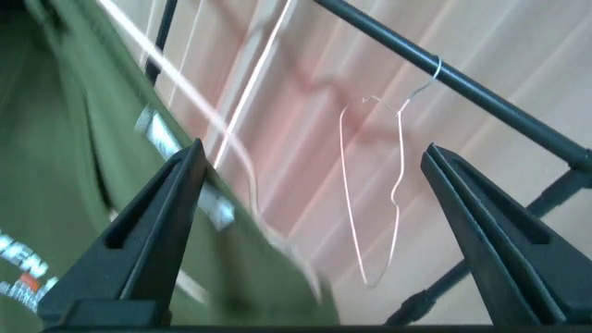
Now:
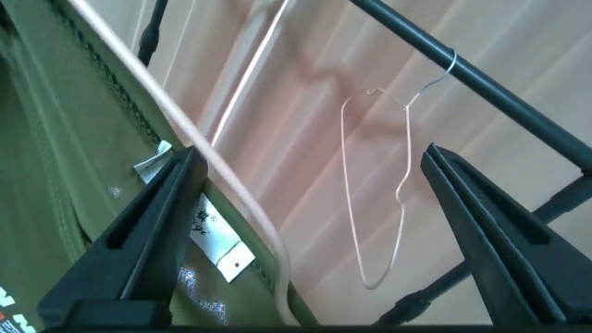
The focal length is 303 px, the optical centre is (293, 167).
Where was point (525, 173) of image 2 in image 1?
[521, 172]
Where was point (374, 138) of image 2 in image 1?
[372, 144]
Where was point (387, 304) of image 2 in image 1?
[394, 305]
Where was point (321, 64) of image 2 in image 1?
[317, 76]
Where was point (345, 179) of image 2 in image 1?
[347, 186]
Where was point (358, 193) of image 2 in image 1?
[360, 199]
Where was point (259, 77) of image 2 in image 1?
[259, 91]
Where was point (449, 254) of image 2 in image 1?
[449, 254]
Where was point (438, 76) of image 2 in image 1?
[426, 82]
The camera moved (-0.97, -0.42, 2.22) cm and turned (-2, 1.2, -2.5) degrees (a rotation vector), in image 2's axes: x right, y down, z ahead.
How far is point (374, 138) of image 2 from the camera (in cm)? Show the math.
Same point in image 1: (372, 144)
Lens distortion: small
With the camera's turn undone = (372, 144) rotated by (2, -1.2, 2.5) degrees = (367, 137)
Shift in x = 367 - 374 = -7 px, too small to triangulate
Estimated depth ~ 62.2 cm
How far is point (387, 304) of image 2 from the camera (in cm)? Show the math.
Same point in image 1: (394, 305)
Lens distortion: small
With the camera's turn undone = (394, 305) rotated by (2, -1.2, 2.5) degrees = (380, 296)
Shift in y = 296 - 304 = -8 px, too small to triangulate
Estimated depth ~ 77.2 cm
